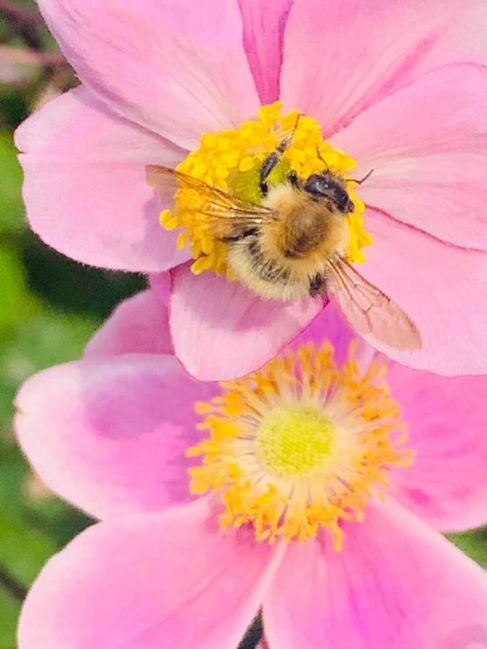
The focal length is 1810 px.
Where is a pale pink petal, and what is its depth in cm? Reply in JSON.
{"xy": [112, 432], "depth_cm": 15.8}
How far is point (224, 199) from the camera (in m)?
0.141
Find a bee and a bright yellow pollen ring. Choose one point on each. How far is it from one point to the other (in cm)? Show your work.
Bee: at (296, 245), depth ≈ 14.1 cm
Bright yellow pollen ring: at (299, 445), depth ≈ 16.1 cm
Gap in the image plane ≈ 1.7 cm
Depth gap = 16.1 - 14.1 = 2.0 cm
Distance = √(gap in the image plane² + depth gap²) = √(1.7² + 2.0²) = 2.6 cm
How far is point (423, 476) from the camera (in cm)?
15.7
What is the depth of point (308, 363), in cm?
16.0
